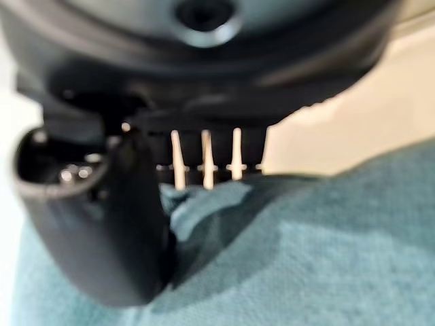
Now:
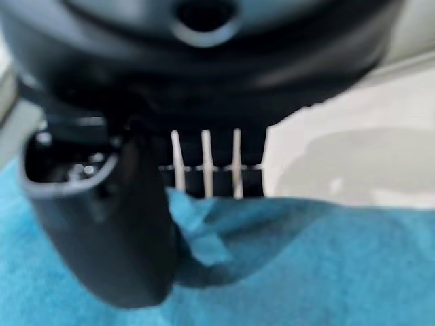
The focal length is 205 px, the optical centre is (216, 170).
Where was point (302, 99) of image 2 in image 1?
on the gripper
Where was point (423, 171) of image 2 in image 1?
[278, 147]
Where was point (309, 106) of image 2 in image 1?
on the gripper
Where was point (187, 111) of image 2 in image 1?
on the gripper
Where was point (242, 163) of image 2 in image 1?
moved
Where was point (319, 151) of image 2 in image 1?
hidden
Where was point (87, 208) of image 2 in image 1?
on the gripper
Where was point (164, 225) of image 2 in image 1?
on the gripper
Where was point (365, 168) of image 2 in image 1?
hidden
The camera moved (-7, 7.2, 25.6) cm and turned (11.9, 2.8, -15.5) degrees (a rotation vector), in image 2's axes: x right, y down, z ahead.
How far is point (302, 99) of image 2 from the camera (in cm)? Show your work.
Match in image 1: it moves with the camera, so can't triangulate
Depth by eye: about 7.1 cm
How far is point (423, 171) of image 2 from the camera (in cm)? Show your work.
Match in image 1: (278, 147)
Lens distortion: small
Without the rotation = (278, 147) rotated by (-11.9, -2.8, 15.5) degrees = (266, 205)
Parallax in x = 266 - 423 = -157 px
Pixels from centre = 266 - 216 = 50 px
Depth = (focal length * move right - pixels from centre * move ahead) / parallax = (205 * (-7) - 50 * 25.6) / (-157) = (-1435 - 1280) / (-157) = -2715 / (-157) = 17.3 cm
